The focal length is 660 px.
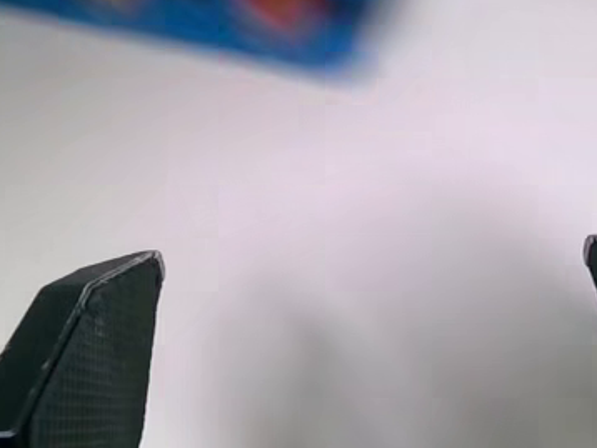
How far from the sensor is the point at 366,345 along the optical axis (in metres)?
0.168

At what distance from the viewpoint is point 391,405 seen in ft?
0.516

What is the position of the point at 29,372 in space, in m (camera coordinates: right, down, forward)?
(-0.027, 0.015, 0.065)

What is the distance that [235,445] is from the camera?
0.491ft

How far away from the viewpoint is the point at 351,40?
0.783ft

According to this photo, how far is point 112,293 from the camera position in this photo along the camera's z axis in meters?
0.082

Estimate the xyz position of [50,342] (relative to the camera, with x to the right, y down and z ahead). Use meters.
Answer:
(-0.026, 0.012, 0.069)

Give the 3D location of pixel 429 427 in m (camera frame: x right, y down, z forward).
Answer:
(0.031, 0.048, 0.153)

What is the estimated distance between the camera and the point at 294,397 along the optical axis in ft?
0.520

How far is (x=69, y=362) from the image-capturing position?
6.8 centimetres

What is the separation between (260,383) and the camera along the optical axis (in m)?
0.160

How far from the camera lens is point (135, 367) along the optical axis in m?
0.088
